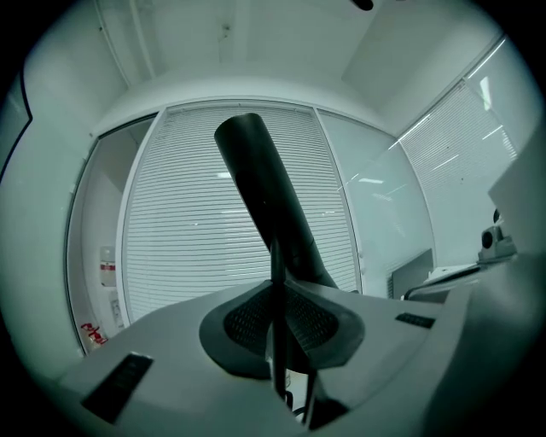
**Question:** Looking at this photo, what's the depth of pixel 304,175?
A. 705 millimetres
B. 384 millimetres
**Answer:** A

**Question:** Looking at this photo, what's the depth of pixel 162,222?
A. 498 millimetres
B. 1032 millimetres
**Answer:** A

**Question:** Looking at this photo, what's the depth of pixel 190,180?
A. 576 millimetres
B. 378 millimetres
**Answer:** A

